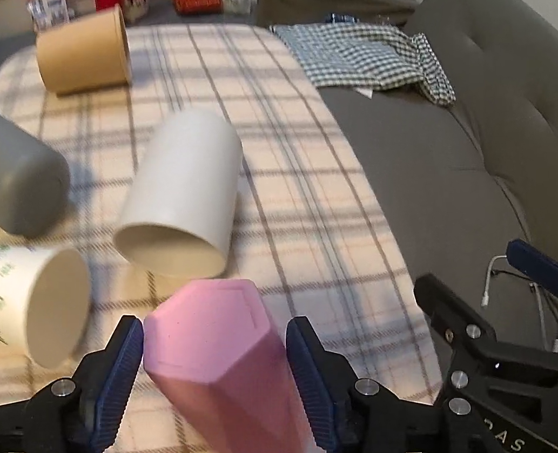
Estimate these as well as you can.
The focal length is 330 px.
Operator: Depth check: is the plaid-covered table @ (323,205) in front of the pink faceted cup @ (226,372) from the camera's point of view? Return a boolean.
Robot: false
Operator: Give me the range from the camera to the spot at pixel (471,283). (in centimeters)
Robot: 56.0 centimeters
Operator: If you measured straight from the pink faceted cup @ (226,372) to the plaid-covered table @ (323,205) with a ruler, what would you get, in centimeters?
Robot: 20.1 centimeters
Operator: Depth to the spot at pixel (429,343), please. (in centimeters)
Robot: 24.4 centimeters
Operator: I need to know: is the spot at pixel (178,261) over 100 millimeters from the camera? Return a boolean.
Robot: true
